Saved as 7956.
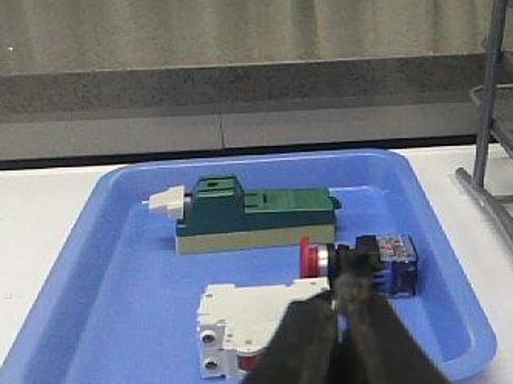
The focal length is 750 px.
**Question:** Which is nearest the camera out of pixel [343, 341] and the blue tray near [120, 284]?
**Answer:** It's pixel [343, 341].

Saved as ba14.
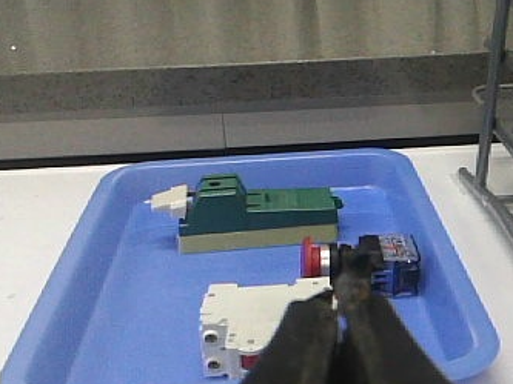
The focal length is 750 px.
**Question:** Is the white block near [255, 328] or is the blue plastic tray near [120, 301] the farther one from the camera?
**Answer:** The more distant is the blue plastic tray.

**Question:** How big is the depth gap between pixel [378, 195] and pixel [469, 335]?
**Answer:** That's about 24.1 centimetres.

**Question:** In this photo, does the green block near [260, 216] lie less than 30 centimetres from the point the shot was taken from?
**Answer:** Nope.

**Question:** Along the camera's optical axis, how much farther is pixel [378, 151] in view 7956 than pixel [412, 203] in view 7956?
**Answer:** My estimate is 10.0 centimetres.

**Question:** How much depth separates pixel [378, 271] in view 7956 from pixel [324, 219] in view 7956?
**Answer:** Looks like 9.2 centimetres.

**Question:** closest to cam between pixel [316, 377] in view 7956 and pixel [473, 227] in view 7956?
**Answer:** Pixel [316, 377] in view 7956 is closer to the camera.

